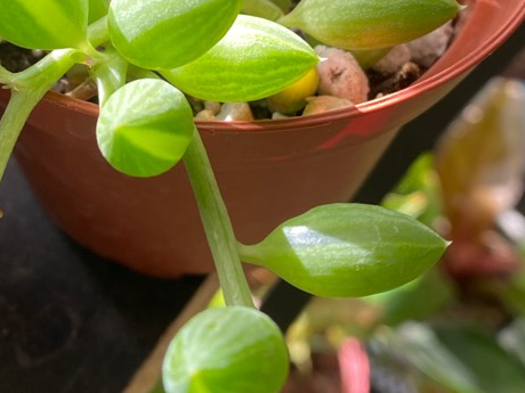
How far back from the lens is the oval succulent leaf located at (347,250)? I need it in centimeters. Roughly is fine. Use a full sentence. The oval succulent leaf located at (347,250) lies at roughly 18 cm from the camera.
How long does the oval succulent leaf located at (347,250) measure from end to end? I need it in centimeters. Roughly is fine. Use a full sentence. The estimate for the length of the oval succulent leaf located at (347,250) is 3 cm.
